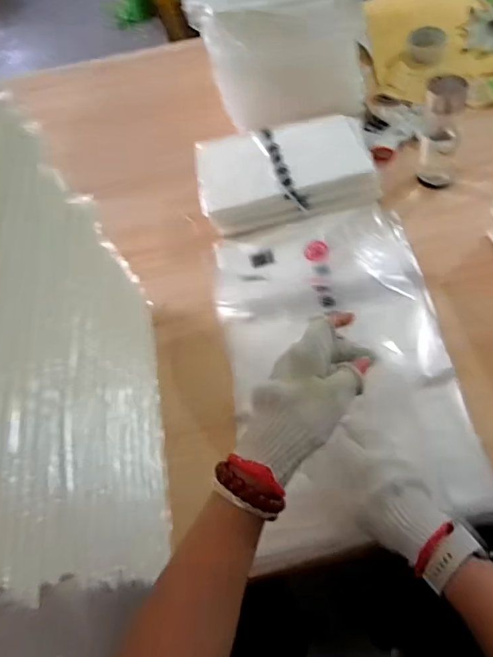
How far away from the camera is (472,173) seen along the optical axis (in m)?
0.78

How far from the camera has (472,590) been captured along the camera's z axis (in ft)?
1.36

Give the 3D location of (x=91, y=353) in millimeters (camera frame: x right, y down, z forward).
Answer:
(-150, 19, 504)

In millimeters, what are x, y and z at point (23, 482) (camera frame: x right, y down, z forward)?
(-138, 92, 344)

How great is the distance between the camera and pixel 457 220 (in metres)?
0.72

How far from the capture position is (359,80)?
87.0 centimetres

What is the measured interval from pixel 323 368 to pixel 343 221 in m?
0.45

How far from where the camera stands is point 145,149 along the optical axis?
1.22 m

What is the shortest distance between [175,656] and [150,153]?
1.12 meters

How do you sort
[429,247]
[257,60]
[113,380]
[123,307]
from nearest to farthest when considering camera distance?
1. [113,380]
2. [123,307]
3. [429,247]
4. [257,60]

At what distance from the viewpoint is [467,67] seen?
0.88m

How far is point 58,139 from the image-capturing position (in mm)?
1062

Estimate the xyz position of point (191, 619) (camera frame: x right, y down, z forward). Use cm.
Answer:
(-3.3, 19.1, 36.9)

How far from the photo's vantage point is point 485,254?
2.226ft

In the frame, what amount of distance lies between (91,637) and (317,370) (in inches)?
8.95

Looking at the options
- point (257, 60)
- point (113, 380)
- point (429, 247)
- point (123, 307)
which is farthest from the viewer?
point (257, 60)

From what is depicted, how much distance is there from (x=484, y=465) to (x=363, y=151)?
20.76 inches

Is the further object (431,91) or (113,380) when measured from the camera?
(431,91)

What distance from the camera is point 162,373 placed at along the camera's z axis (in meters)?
0.70

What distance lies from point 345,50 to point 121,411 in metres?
0.74

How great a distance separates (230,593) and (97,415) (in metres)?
0.21

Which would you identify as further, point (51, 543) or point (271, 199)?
point (271, 199)

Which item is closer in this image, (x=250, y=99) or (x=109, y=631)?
(x=109, y=631)
